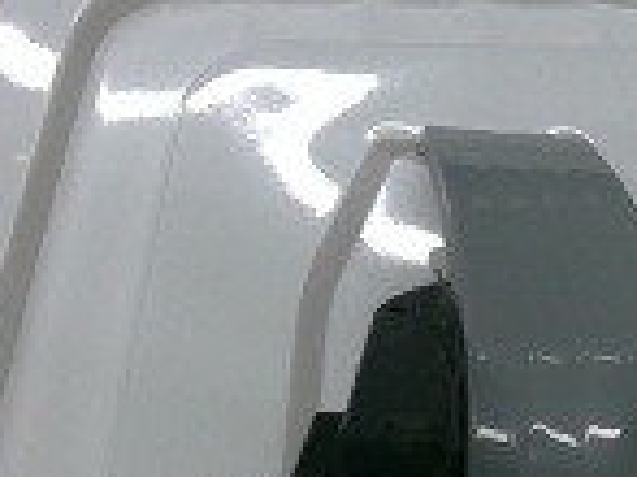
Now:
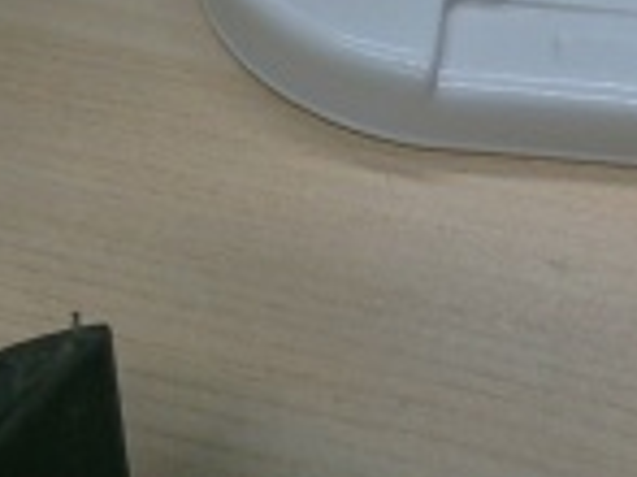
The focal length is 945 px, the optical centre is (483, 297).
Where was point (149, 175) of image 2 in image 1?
out of view
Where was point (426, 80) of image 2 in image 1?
out of view
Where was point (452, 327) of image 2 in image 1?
out of view
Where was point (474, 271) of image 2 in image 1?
out of view
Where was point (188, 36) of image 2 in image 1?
out of view
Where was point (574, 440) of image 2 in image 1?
out of view
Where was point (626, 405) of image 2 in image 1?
out of view
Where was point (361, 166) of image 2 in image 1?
out of view
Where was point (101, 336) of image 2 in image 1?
on the gripper
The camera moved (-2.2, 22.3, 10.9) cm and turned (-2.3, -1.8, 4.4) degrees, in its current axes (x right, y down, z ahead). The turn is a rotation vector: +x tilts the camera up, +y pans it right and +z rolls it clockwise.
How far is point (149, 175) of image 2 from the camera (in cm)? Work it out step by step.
Match in image 1: out of view, so can't triangulate
Depth ≈ 11.8 cm
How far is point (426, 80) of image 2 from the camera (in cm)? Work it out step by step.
Match in image 1: out of view, so can't triangulate
Depth ≈ 11.0 cm
